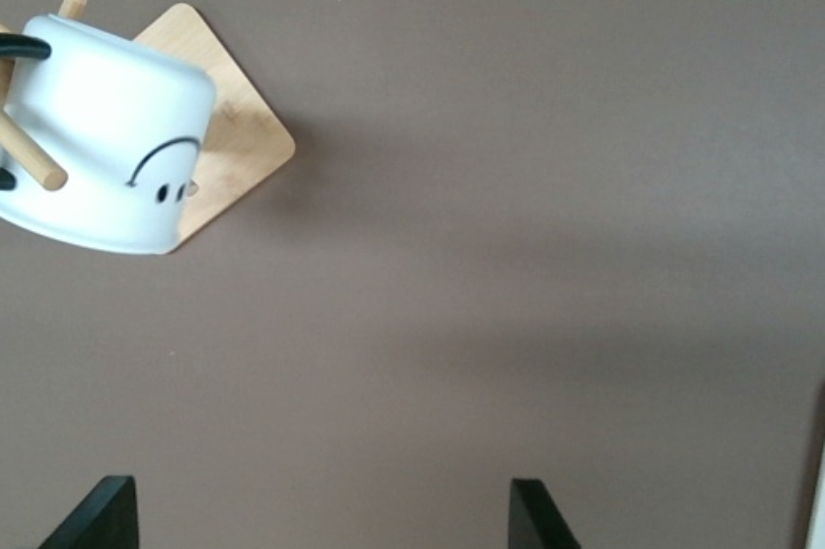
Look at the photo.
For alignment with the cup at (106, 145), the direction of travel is left.
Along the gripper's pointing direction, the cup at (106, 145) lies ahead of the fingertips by 12 centimeters.
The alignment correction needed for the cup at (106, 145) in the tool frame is 10 centimeters to the left and 11 centimeters up.
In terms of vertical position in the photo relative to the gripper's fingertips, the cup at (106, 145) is further up.
